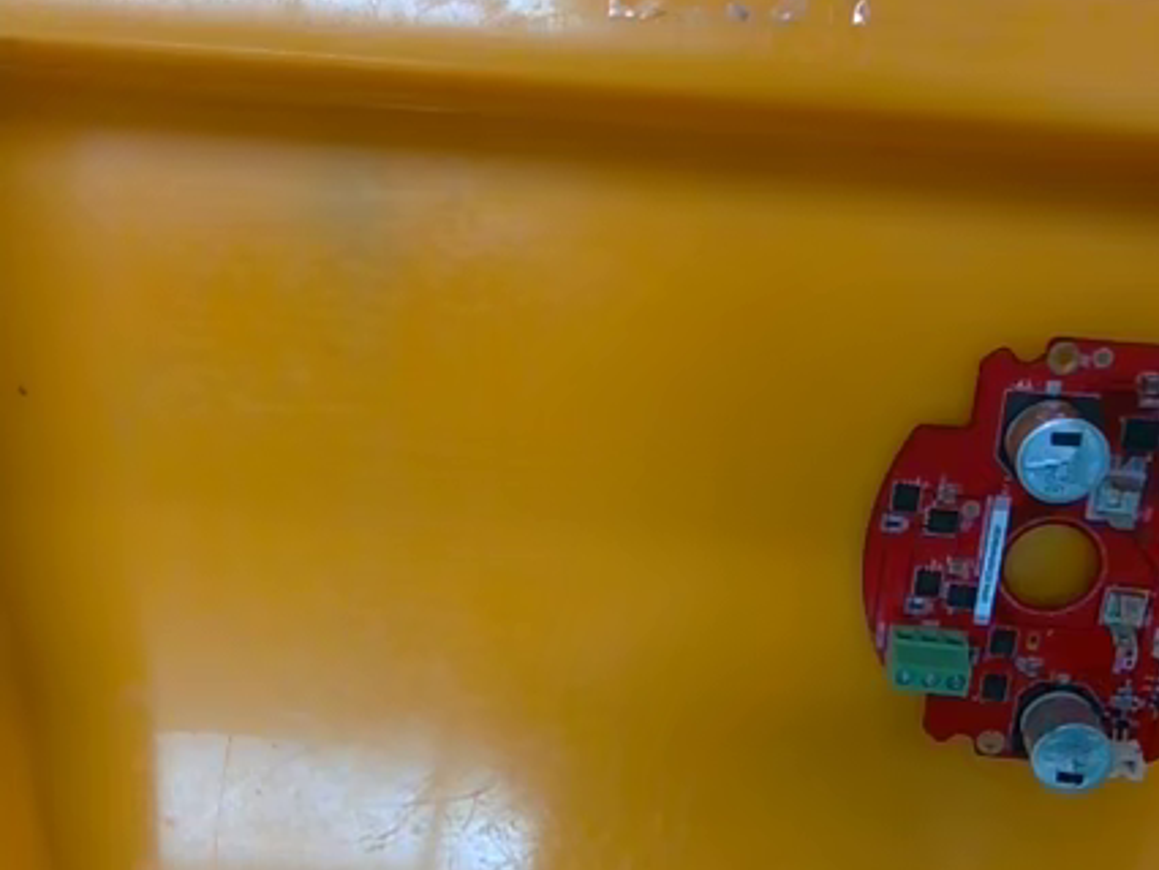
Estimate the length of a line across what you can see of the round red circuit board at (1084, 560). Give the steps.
Actual span ≈ 7.5 cm
Edges: (1084, 341), (1084, 697)
Apparent span = 697 - 341 = 356 px
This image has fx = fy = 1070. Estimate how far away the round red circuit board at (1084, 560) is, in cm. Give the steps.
Distance from the camera = focal length * actual span / apparent span = 1070 * 7.5 / 356 = 22.5 cm
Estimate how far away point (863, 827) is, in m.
0.25
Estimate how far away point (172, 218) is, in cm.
19.7
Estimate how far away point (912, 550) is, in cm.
21.9
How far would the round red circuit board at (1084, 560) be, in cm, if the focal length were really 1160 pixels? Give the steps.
Distance from the camera = focal length * actual span / apparent span = 1160 * 7.5 / 356 = 24.4 cm
